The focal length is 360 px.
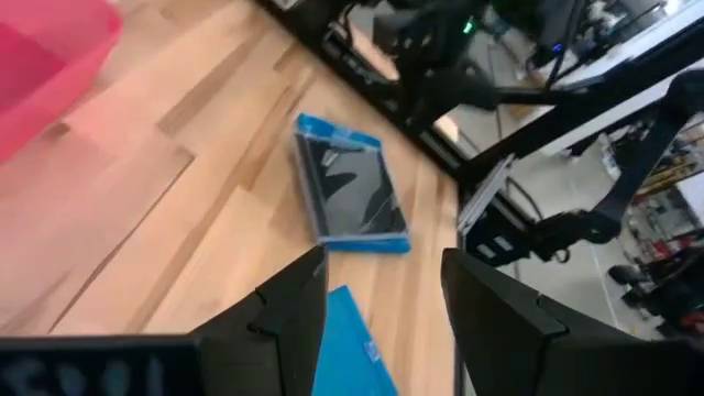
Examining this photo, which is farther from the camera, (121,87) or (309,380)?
(121,87)

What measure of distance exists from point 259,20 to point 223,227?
1.056 feet

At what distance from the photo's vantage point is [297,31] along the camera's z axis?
517 mm

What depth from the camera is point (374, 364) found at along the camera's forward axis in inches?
13.59

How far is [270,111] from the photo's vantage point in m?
0.421

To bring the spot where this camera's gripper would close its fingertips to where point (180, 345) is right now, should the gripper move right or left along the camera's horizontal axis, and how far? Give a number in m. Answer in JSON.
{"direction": "left", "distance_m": 0.027}

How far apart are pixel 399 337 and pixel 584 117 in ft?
1.294

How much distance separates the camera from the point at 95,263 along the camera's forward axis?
0.242 meters

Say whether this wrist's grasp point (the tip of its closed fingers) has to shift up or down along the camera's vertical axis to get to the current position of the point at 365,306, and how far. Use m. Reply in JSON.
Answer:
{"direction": "down", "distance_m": 0.094}

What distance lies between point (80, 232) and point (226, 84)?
218 millimetres

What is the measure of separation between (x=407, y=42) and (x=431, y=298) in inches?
12.20

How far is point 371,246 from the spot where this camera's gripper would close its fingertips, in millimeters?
312

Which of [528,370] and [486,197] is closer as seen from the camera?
[528,370]

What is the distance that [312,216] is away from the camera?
0.383 metres

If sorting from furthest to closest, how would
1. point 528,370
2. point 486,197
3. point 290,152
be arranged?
point 486,197 → point 290,152 → point 528,370

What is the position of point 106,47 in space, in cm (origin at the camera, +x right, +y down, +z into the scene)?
(-18.1, -11.2, 25.7)

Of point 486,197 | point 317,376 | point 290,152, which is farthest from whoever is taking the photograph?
point 486,197

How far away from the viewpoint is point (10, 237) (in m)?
0.219

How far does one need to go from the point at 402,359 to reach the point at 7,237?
34.8 centimetres

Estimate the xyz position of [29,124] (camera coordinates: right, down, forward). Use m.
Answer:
(-0.211, -0.050, 0.228)

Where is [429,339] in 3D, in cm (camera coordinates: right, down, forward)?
(9.0, 16.6, 42.7)

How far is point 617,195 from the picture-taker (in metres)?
0.623

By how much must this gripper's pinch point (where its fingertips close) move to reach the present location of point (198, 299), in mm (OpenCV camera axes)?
(-132, 57, 167)

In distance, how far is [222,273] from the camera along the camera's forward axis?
0.979 ft

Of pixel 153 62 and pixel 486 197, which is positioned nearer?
pixel 153 62

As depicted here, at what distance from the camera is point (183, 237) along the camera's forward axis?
289mm

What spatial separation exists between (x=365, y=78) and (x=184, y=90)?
29.3 centimetres
